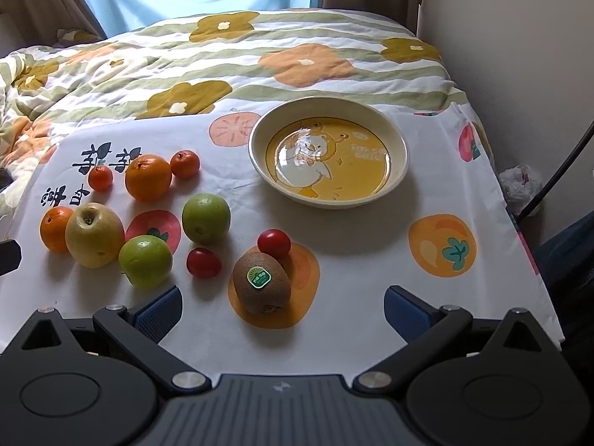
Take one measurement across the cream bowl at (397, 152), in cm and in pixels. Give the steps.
Real size ≈ 19.8 cm
Edge pixels: (248, 146), (408, 159)
Size in pixels = √((408 - 248)² + (159 - 146)²) = 161 px
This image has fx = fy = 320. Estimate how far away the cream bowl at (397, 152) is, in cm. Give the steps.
Depth = focal length × real size / size in pixels = 320 × 19.8 / 161 = 39.4 cm
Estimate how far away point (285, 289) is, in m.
0.279
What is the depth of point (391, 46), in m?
0.982
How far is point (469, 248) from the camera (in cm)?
32.4
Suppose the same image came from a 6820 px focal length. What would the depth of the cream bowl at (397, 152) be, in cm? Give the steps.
Depth = focal length × real size / size in pixels = 6820 × 19.8 / 161 = 838.7 cm
